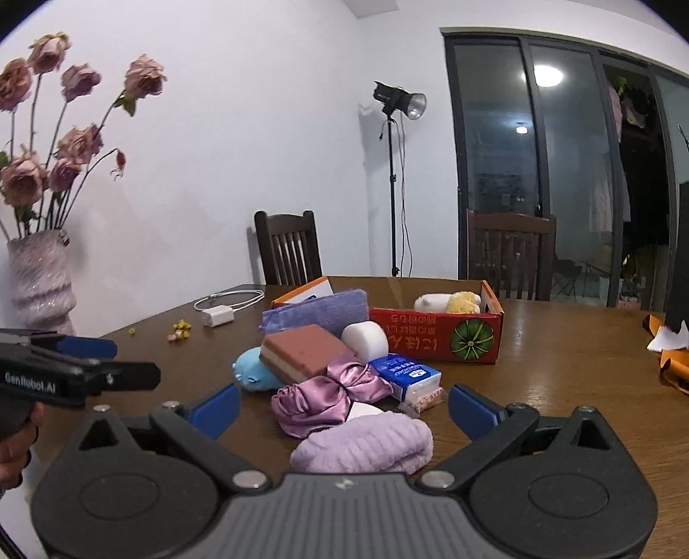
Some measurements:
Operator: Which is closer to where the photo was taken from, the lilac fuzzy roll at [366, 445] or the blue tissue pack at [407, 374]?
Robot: lilac fuzzy roll
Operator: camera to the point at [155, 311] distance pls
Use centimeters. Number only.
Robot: 70.9
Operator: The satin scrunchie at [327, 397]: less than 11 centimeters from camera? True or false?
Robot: false
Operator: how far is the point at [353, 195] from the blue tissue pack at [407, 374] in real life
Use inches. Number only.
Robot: 66.9
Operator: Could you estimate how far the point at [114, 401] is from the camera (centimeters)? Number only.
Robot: 32.0
